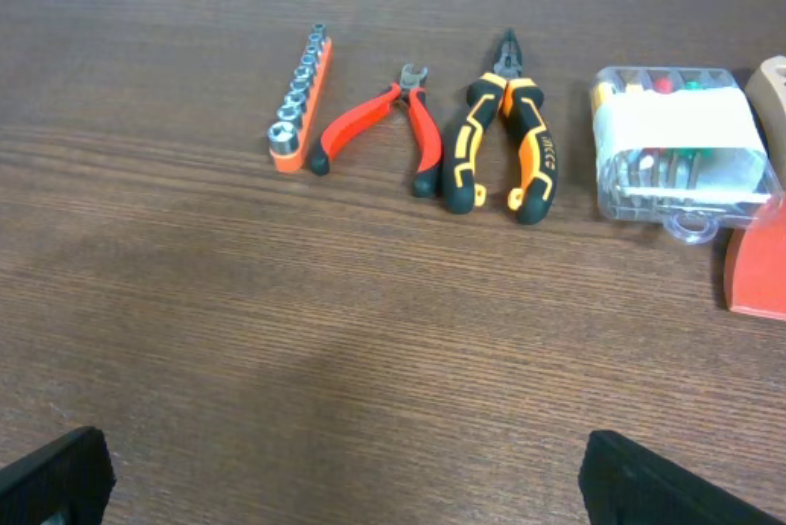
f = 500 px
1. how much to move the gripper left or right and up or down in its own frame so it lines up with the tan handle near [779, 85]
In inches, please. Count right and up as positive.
(9.7, 2.0)
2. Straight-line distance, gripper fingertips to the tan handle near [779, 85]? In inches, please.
13.3
